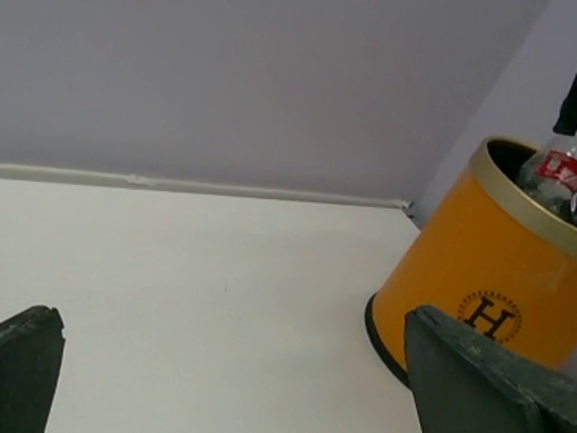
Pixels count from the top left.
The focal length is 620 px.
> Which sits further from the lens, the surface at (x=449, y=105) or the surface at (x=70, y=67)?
the surface at (x=449, y=105)
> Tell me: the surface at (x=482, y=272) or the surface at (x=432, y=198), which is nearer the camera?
the surface at (x=482, y=272)
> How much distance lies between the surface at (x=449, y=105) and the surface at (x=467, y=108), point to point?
1.6in
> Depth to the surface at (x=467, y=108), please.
41.8in
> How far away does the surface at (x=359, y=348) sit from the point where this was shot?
29.2in
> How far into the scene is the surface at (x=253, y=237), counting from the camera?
33.0in
